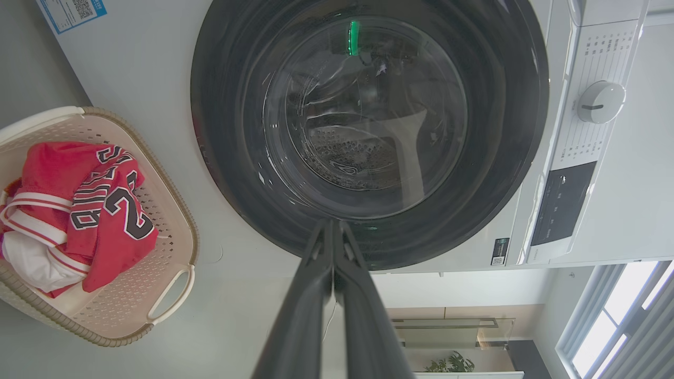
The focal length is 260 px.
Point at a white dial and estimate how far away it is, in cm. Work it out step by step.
Pixel: (600, 102)
Edge pixels: (596, 123), (606, 81)
Size in pixels = √((606 − 596)² + (123 − 81)²) = 43 px
Physical size ≈ 4.6 cm
Distance from the camera = focal length × physical size ÷ size in pixels = 260 × 4.6 ÷ 43 = 27.8 cm
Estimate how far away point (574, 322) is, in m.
2.381
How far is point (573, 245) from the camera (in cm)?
38.9
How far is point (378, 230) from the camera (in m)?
0.392
